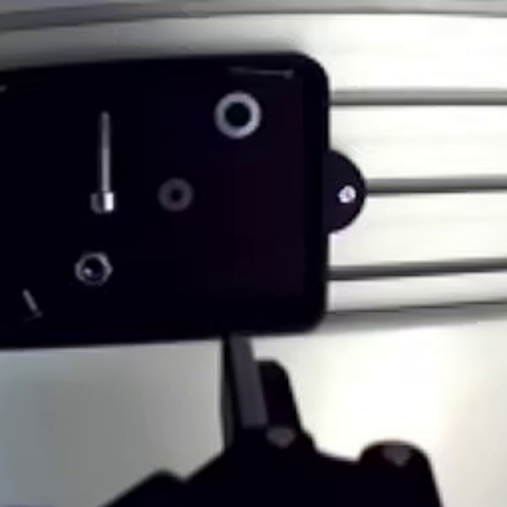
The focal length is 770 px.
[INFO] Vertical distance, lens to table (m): 0.393
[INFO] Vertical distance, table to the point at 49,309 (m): 0.000
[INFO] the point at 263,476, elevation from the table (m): 0.297
